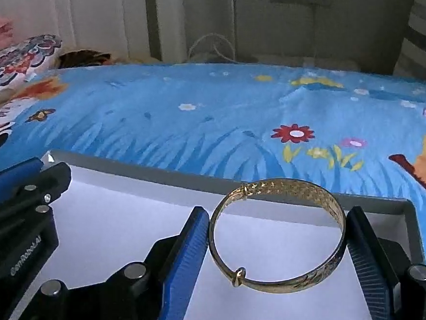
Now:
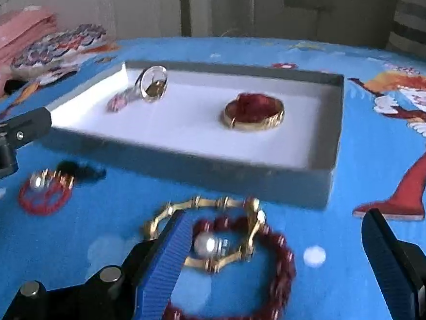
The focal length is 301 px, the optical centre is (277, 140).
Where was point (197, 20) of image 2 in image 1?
[166, 21]
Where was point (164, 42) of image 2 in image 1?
[119, 76]
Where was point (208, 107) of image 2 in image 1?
hidden
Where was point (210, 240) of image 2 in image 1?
out of view
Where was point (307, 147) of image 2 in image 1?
out of view
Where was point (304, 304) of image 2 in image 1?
out of view
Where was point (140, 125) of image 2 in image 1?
hidden
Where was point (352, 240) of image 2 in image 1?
out of view
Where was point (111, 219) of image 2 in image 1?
out of view
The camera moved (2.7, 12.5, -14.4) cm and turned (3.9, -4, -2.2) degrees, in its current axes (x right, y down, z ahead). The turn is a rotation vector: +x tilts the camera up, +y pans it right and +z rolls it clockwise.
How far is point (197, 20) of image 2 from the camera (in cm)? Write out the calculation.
In image 1: (166, 21)
Lens distortion: too large to triangulate
Estimated depth ≈ 99.8 cm
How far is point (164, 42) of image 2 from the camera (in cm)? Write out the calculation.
In image 1: (119, 76)
Lens distortion: too large to triangulate
Estimated depth ≈ 56.3 cm
